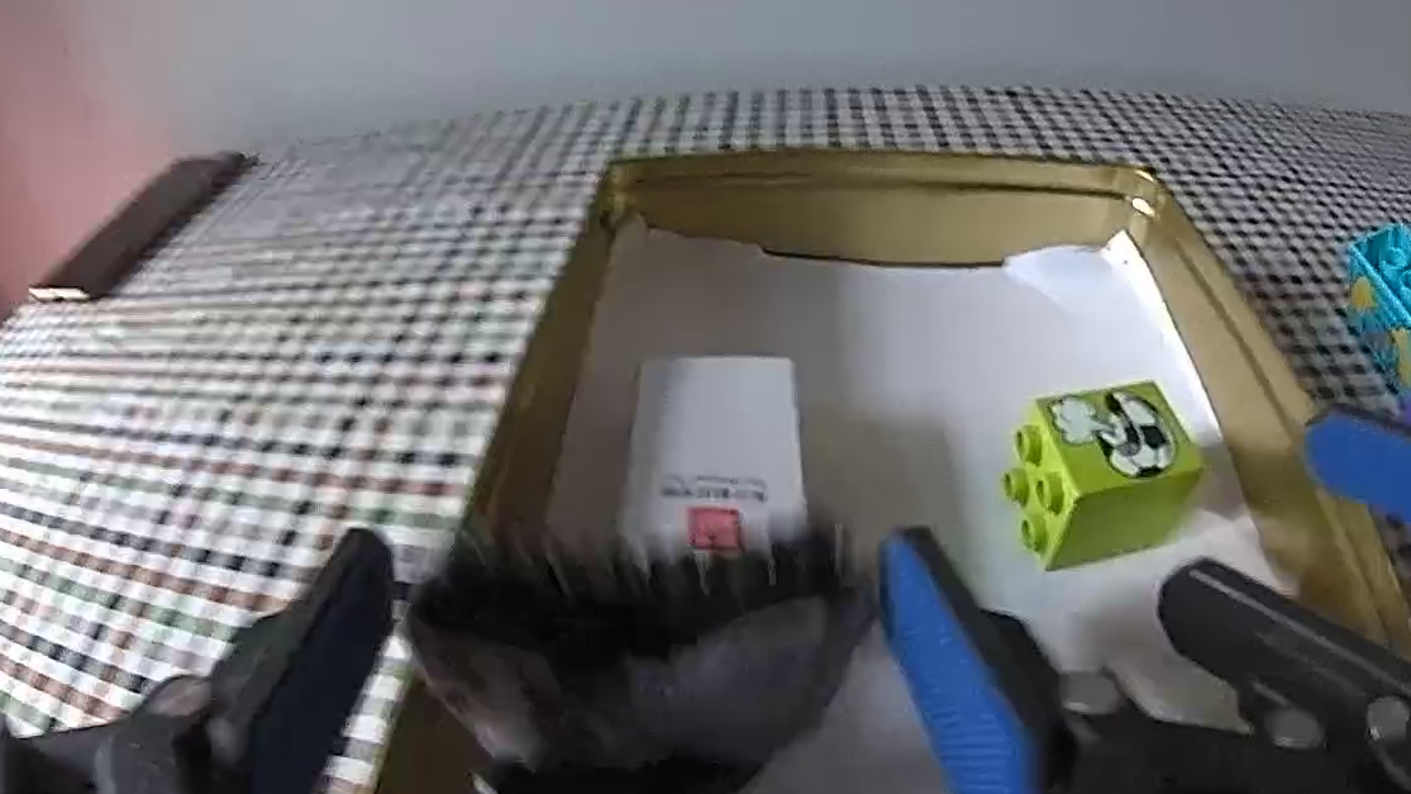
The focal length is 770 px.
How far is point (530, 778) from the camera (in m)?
0.09
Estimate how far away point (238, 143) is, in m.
0.50
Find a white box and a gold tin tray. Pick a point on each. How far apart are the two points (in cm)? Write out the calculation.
White box: pixel (721, 447), depth ≈ 17.6 cm
Gold tin tray: pixel (1215, 295), depth ≈ 17.7 cm
Difference in the image plane ≈ 15.2 cm
Depth difference = 17.7 - 17.6 = 0.1 cm
Distance = √(difference in the image plane² + depth difference²) = √(15.2² + 0.1²) = 15.2 cm
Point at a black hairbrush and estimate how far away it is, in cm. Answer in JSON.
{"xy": [646, 650], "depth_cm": 8.8}
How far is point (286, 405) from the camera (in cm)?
26.0
